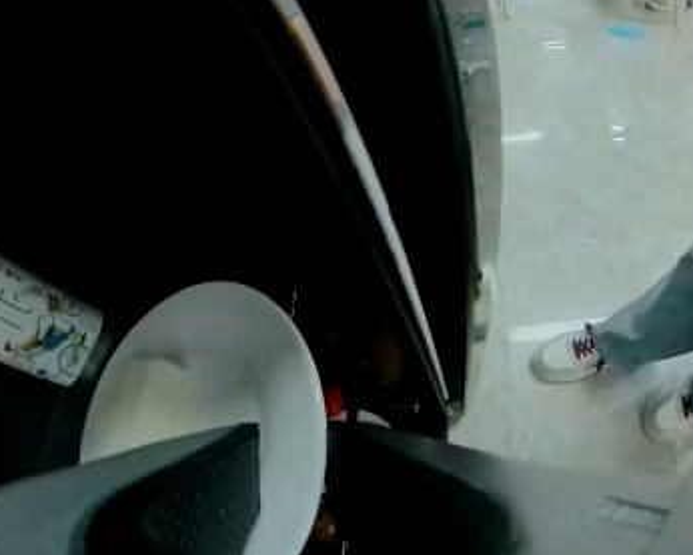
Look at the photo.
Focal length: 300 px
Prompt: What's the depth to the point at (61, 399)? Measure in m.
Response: Roughly 0.169 meters

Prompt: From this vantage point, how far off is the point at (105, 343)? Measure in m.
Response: Roughly 0.164 meters

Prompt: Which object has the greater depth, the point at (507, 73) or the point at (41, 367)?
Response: The point at (507, 73)

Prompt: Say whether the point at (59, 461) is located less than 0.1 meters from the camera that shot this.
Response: No

